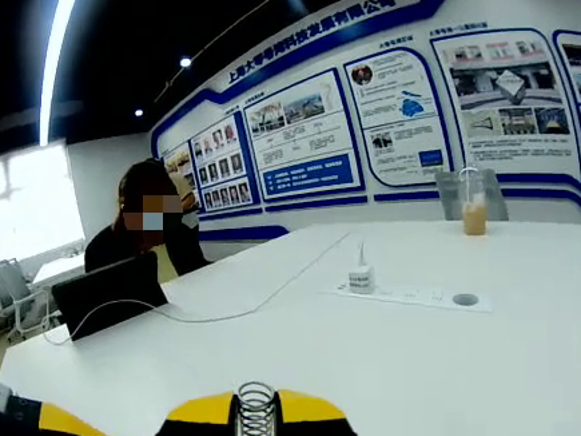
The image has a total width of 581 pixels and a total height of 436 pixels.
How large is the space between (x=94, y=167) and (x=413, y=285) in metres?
4.852

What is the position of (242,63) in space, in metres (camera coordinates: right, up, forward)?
(-0.470, 1.726, 2.744)

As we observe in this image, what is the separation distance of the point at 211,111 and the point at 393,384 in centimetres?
353.0

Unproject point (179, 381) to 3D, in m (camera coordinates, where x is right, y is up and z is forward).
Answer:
(-0.123, -0.182, 0.259)

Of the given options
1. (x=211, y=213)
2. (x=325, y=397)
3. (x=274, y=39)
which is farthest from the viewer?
(x=211, y=213)

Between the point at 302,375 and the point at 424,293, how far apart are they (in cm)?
23.8

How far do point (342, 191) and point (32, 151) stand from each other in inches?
178.53

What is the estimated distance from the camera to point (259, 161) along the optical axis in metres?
2.941

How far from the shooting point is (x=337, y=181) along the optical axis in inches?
95.95

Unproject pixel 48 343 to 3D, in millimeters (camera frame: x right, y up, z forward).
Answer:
(-496, -240, 374)

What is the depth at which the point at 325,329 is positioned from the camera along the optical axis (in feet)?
1.119

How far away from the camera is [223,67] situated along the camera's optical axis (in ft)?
9.605

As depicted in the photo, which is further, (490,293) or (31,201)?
(31,201)

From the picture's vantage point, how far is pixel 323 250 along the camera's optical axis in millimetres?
743

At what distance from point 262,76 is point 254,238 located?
73.12 inches

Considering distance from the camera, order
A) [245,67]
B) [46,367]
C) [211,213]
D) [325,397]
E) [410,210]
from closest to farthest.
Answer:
[325,397]
[46,367]
[410,210]
[245,67]
[211,213]

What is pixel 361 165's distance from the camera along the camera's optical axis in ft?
7.376

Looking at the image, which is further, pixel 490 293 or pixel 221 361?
pixel 490 293

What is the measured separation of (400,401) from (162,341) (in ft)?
1.120

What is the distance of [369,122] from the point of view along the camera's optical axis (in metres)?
2.103

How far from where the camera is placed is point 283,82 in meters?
2.497

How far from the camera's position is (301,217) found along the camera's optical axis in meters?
2.794
